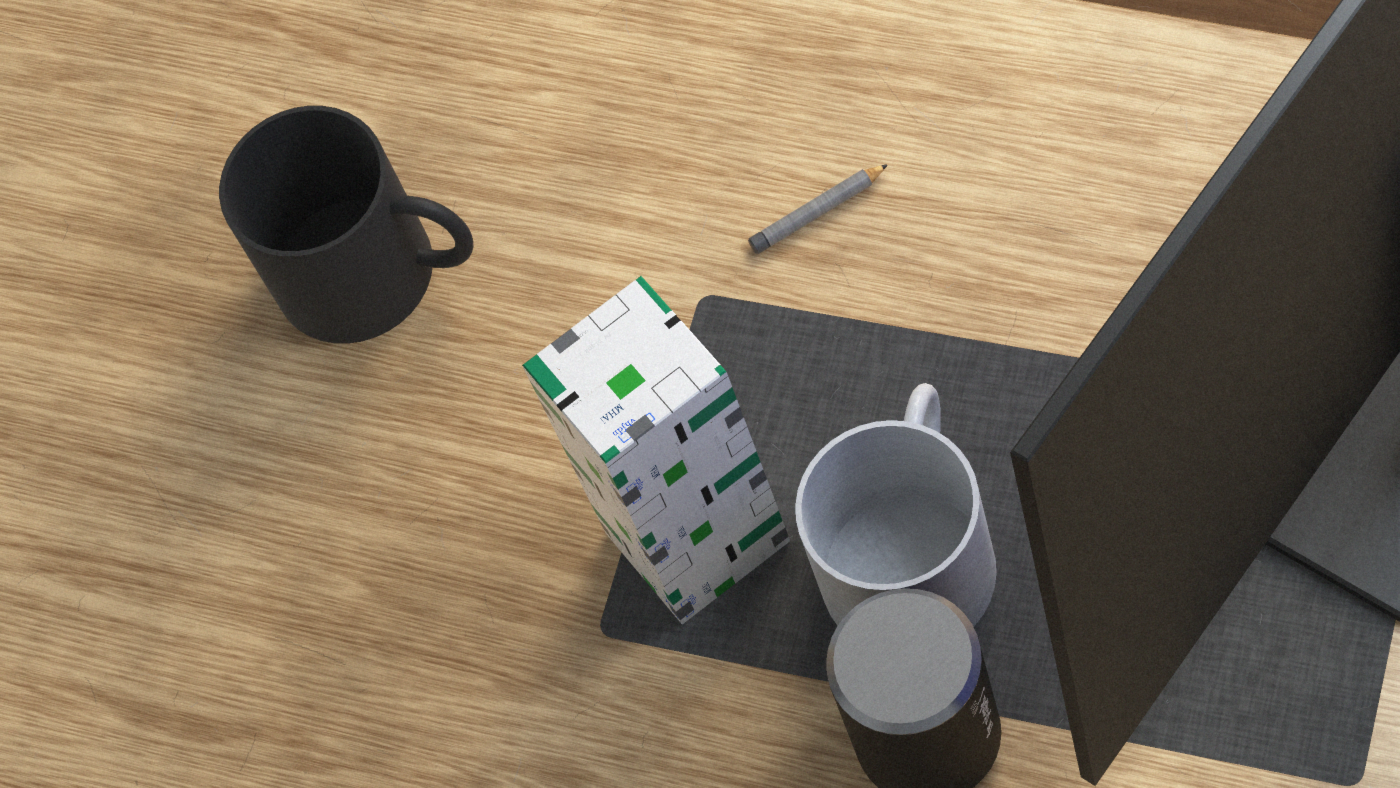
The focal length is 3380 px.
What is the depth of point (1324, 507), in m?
1.702
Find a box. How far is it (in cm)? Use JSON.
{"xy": [659, 448], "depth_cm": 158.9}
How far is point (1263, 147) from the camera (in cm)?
127.9
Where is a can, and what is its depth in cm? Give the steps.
Position in the image: (914, 691)
Opposite edges: (840, 713), (987, 674)
Size in pixels = sqrt((987 - 840)**2 + (713 - 674)**2) = 152 px
Real size ~ 7.2 cm
Depth = focal length * real size / size in pixels = 3380 * 7.2 / 152 = 160.1 cm
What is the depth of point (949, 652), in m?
1.595
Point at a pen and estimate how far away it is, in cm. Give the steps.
Position in the image: (814, 209)
Opposite edges: (751, 247), (886, 165)
Size in pixels = sqrt((886 - 751)**2 + (247 - 165)**2) = 158 px
Real size ~ 8.7 cm
Depth = focal length * real size / size in pixels = 3380 * 8.7 / 158 = 186.1 cm
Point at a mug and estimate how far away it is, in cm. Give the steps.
Position in the image: (896, 514)
Opposite edges: (808, 556), (979, 493)
Size in pixels = sqrt((979 - 808)**2 + (556 - 493)**2) = 182 px
Real size ~ 9.2 cm
Depth = focal length * real size / size in pixels = 3380 * 9.2 / 182 = 170.9 cm
